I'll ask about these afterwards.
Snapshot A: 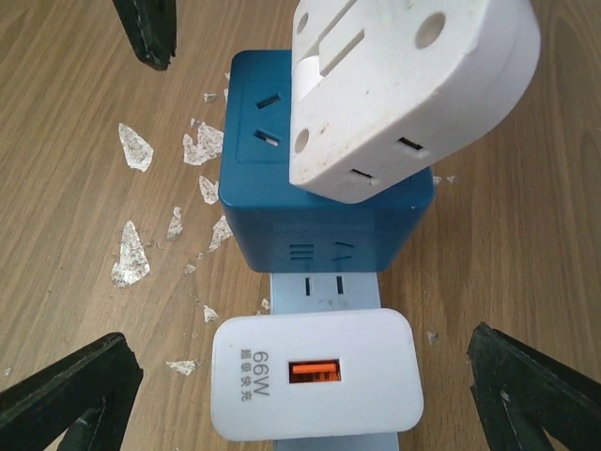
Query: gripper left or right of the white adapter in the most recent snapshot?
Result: Left
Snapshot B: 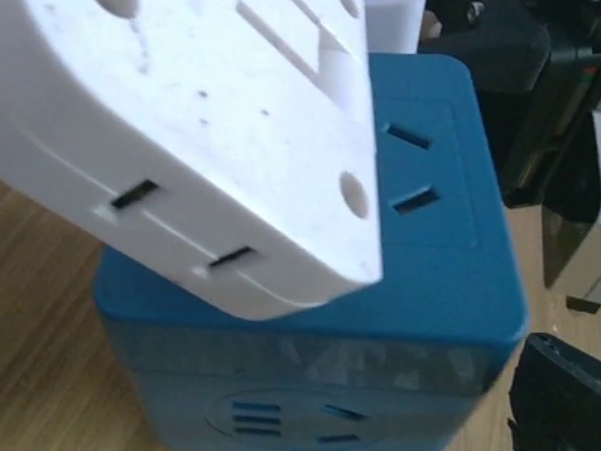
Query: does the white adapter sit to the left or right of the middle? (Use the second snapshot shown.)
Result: Left
